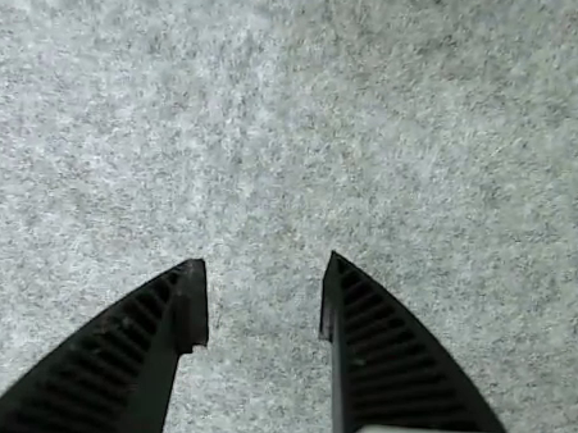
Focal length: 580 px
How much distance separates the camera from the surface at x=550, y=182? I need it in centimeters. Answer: 20.7 centimeters
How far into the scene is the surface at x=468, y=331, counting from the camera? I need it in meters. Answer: 0.235 meters
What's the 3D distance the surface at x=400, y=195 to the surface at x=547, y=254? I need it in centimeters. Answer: 6.0 centimeters
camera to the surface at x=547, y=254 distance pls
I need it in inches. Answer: 8.7 inches
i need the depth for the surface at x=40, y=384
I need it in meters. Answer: 0.089 meters
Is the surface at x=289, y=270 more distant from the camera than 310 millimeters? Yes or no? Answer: No
